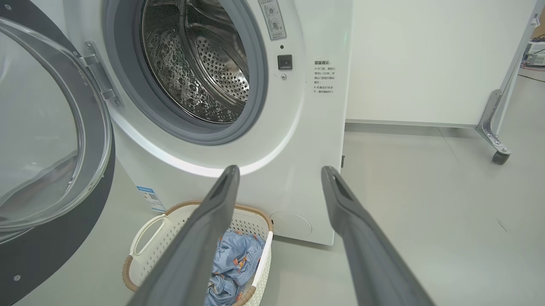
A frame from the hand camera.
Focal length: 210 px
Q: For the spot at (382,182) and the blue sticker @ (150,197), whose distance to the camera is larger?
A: Probably the spot at (382,182).
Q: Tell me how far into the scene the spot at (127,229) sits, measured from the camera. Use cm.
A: The spot at (127,229) sits about 72.6 cm away.
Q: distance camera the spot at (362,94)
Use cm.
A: Somewhere near 87.5 cm.
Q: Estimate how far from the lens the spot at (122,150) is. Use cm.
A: 52.3 cm.
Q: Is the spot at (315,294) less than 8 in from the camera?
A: nope
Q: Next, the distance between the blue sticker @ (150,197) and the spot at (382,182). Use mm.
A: Best guess: 751 mm.
